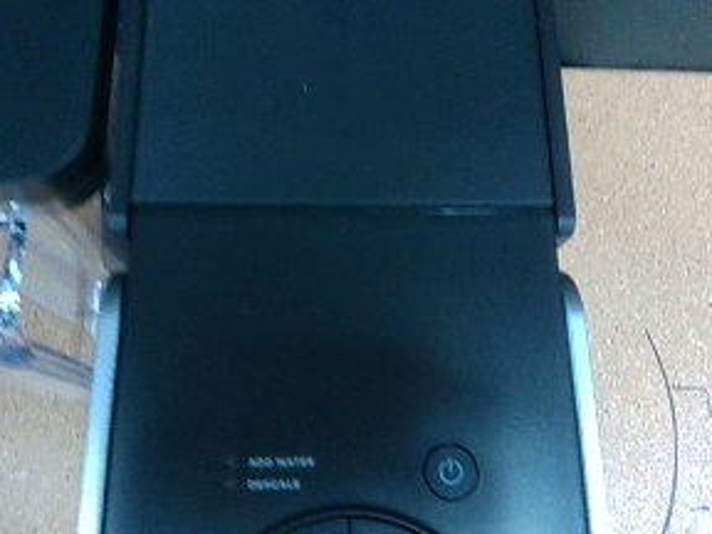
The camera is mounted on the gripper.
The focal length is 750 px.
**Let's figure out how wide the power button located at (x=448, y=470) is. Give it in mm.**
12 mm

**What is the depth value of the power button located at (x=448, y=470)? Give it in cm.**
17.3 cm

